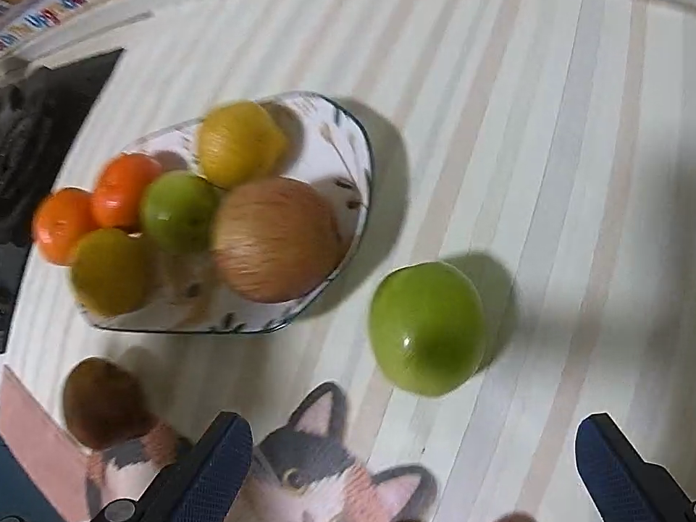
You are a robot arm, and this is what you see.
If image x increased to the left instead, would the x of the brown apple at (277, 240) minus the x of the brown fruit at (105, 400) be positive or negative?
Negative.
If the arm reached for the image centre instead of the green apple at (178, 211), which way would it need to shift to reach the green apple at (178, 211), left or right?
Left.
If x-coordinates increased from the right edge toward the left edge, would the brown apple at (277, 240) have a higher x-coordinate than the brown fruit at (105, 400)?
No.
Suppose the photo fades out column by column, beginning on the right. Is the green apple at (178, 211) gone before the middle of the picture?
No.
